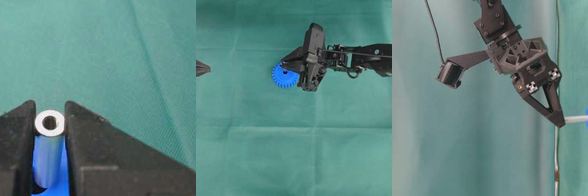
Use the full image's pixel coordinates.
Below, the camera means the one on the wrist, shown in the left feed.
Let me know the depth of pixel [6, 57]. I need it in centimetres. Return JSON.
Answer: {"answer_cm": 28.4}
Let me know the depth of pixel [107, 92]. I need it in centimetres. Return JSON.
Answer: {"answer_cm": 27.6}
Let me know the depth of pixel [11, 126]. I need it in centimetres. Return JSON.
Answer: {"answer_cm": 12.4}
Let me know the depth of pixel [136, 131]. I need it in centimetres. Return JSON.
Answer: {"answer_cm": 26.5}
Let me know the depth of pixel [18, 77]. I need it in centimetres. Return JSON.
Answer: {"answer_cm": 27.7}
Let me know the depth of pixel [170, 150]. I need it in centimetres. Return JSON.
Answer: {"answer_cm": 26.1}
